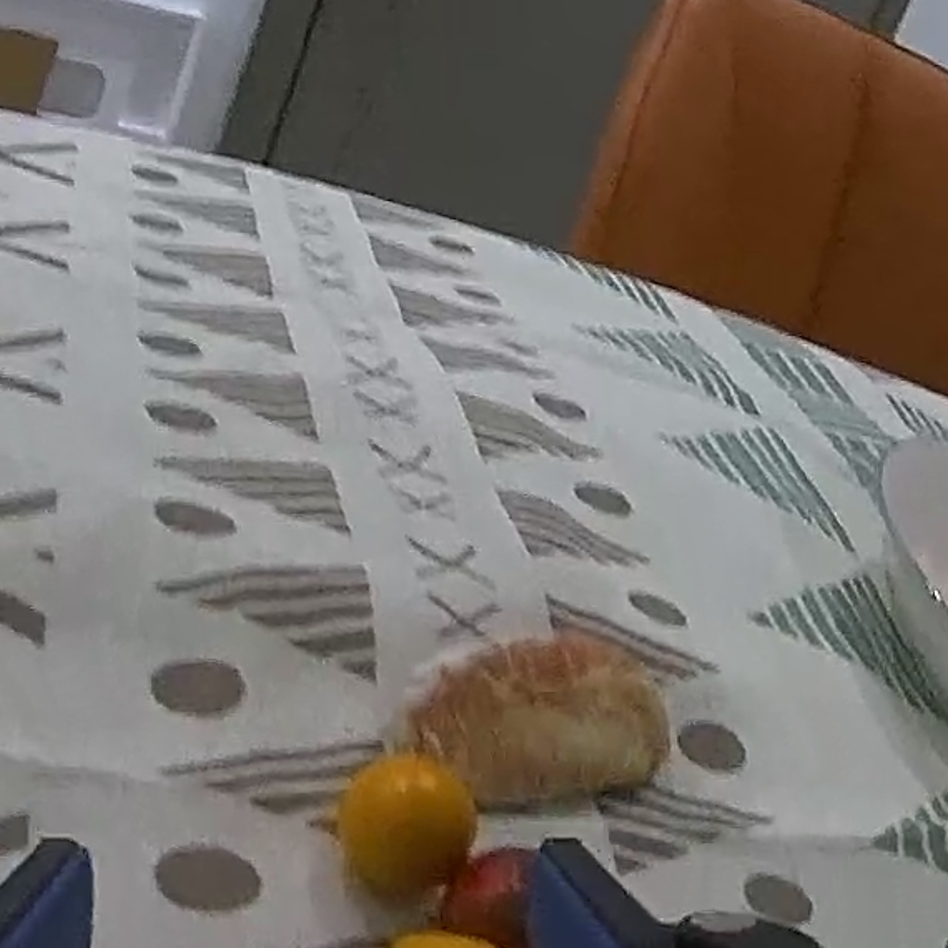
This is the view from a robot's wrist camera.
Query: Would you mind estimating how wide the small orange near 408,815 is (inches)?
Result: approximately 1in
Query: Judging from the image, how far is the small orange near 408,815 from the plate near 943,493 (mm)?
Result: approximately 278mm
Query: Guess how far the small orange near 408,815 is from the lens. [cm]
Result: approximately 21cm
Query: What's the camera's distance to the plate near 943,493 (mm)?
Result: approximately 389mm
